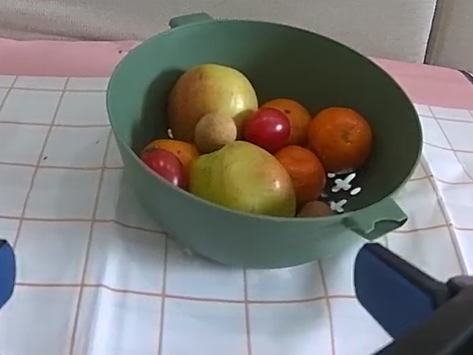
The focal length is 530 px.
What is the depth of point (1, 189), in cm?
34.4
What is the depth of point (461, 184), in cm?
37.7
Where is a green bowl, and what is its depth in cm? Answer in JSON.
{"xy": [288, 62], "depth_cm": 39.2}
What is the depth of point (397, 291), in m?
0.106
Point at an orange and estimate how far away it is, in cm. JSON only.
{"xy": [339, 135], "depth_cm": 34.1}
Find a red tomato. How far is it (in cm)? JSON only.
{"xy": [269, 128], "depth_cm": 34.1}
